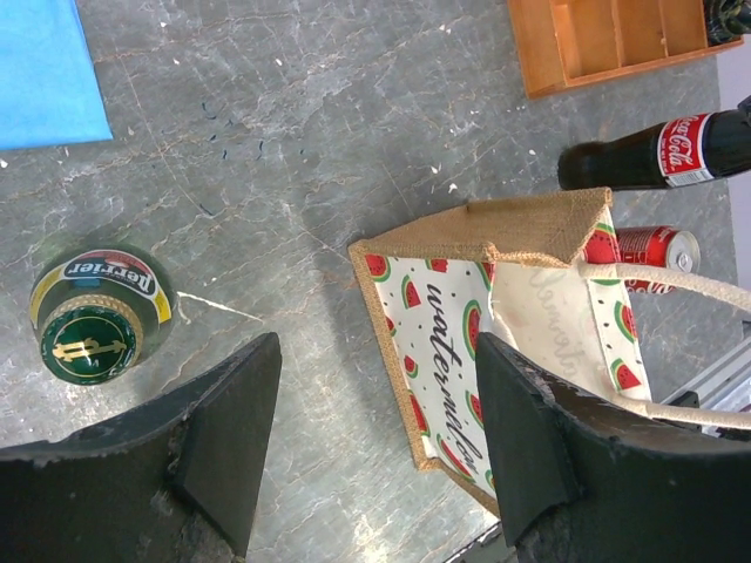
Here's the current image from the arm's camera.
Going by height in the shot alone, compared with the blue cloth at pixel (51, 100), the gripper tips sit lower.
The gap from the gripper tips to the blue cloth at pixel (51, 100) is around 0.264 m.
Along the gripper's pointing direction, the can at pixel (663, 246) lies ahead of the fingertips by 0.200 m.
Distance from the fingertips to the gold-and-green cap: 0.086 m.
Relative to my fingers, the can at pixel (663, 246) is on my right.
